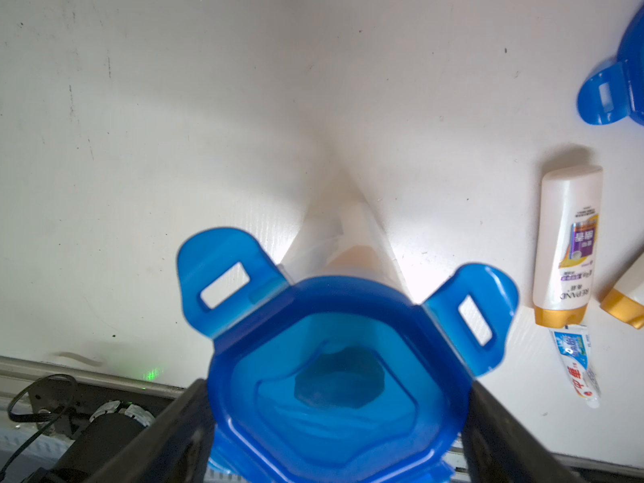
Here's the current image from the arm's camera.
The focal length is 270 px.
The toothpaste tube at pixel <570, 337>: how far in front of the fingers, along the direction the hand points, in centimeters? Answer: 11.4 cm along the approach axis.
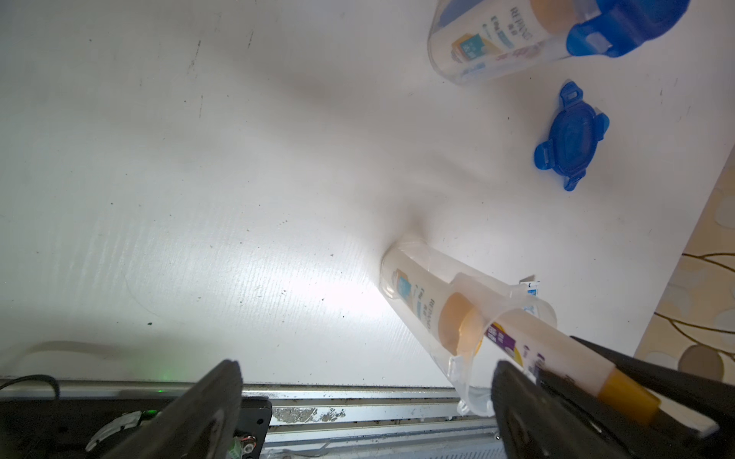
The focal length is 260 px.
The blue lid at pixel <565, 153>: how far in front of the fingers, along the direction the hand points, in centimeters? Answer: 26.9 cm along the approach axis.
